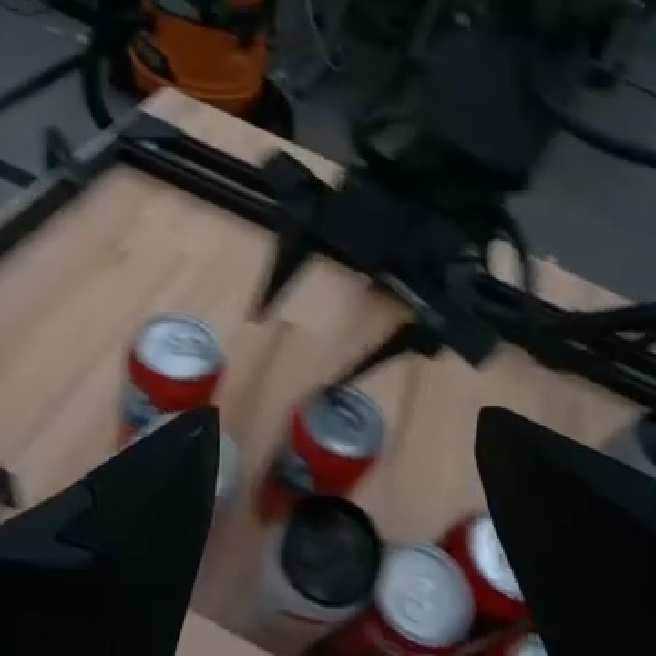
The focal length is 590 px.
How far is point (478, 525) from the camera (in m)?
0.35
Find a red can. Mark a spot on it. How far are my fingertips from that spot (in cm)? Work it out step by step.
Where the fingertips would meet: at (353, 436), depth ≈ 11.0 cm
Red can: at (328, 449), depth ≈ 35.6 cm
Ahead = object depth - fingertip depth = 35.6 - 11.0 = 24.6 cm
Right of the fingertips ≈ 0.8 cm
Down from the fingertips ≈ 5.1 cm
Straight-line distance = √(ahead² + right² + down²) = √(24.6² + 0.8² + 5.1²) = 25.1 cm
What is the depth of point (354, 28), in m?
3.22
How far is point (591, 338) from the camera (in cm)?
66.8
